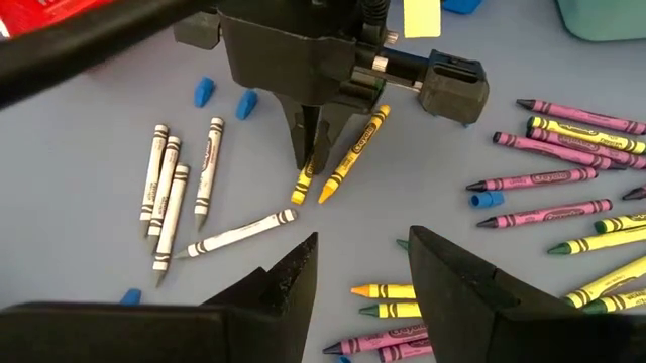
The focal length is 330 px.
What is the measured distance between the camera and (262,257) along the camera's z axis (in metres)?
0.230

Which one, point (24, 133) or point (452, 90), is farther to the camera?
point (24, 133)

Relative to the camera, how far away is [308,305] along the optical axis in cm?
8.5

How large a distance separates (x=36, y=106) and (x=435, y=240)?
1.130ft

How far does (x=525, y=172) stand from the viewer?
0.238 meters

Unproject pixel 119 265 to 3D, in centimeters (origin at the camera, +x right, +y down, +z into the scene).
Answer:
(-14.9, 5.8, 23.3)

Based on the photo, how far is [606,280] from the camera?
0.208 m

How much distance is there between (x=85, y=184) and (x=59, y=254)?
55 millimetres

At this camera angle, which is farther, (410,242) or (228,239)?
(228,239)

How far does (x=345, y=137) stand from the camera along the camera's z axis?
0.254 m

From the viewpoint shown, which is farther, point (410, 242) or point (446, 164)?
point (446, 164)

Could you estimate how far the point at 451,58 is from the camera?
169 mm

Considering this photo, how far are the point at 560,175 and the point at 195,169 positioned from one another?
26.8 centimetres

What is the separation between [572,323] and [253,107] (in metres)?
0.254

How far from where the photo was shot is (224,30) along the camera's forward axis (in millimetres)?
124

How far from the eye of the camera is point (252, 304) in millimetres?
57

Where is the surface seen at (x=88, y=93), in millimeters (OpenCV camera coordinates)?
(-204, -79, 278)

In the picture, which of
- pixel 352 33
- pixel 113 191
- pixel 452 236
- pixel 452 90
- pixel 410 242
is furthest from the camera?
pixel 113 191

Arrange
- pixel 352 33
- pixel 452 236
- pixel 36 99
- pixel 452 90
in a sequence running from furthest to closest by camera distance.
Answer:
pixel 36 99
pixel 452 236
pixel 452 90
pixel 352 33

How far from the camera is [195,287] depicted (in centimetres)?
22.6

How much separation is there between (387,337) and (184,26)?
222mm

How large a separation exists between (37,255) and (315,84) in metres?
0.253

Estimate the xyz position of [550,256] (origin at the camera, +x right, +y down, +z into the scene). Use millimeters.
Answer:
(153, 49, 220)
